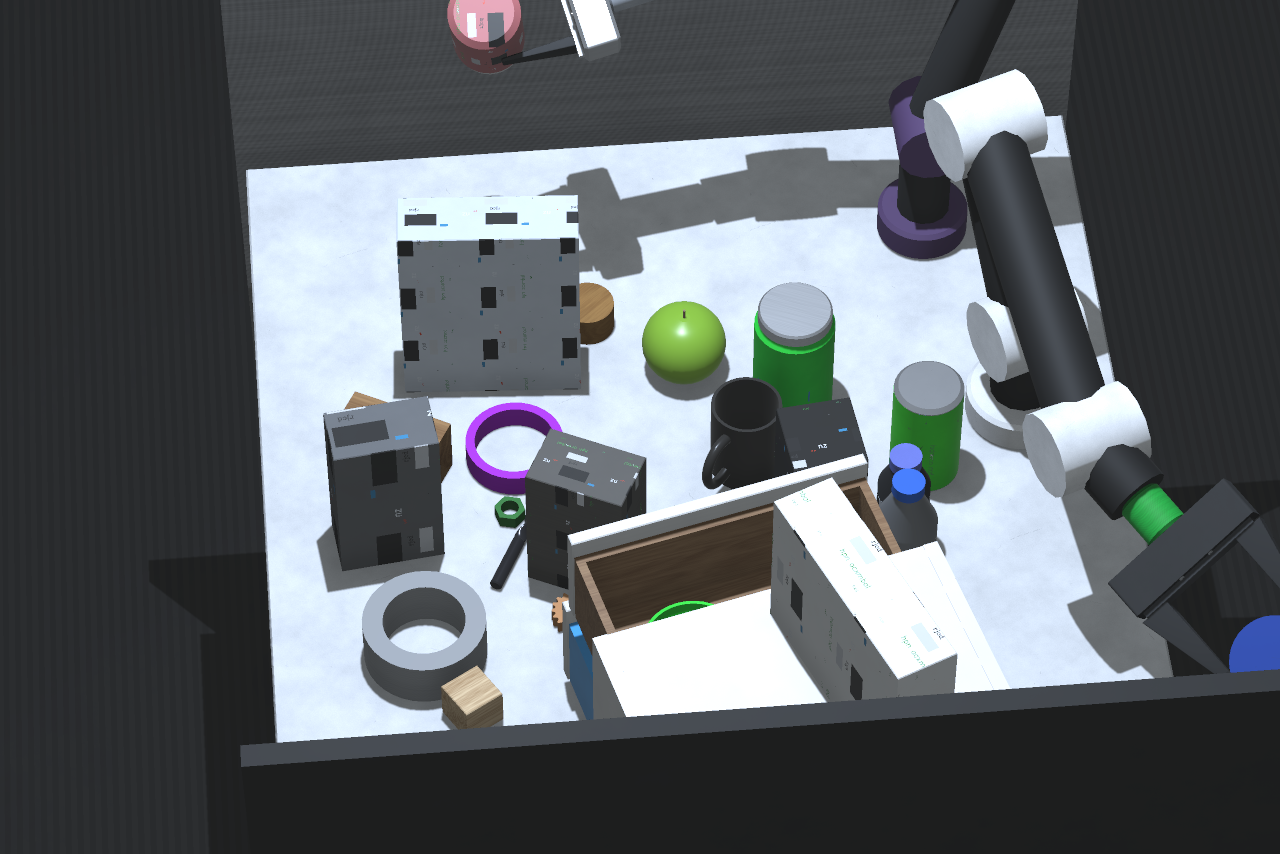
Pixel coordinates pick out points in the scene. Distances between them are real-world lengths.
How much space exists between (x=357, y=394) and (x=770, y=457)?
1.295 feet

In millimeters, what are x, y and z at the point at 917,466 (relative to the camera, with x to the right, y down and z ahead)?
(254, 36, 4441)

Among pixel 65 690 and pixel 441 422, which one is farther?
pixel 65 690

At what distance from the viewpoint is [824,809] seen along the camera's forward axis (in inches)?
148.59

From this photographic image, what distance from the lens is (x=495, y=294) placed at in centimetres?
455.4

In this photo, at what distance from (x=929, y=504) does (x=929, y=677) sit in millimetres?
456

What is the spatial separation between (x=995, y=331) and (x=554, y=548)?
45.8 cm

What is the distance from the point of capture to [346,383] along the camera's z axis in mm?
4670

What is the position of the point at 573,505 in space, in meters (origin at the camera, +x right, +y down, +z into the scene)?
(-0.060, 0.071, 4.409)

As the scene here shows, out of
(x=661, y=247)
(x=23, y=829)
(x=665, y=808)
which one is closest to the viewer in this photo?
(x=665, y=808)

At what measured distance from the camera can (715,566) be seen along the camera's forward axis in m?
4.325

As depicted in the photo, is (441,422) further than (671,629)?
Yes

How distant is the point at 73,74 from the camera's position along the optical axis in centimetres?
617.6

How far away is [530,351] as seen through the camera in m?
4.619

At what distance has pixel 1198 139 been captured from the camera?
20.024 ft

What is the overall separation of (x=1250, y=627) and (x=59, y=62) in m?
2.427

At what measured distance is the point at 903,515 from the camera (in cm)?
437.6

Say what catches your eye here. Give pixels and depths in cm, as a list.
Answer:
- nut (509, 505): 456.7 cm
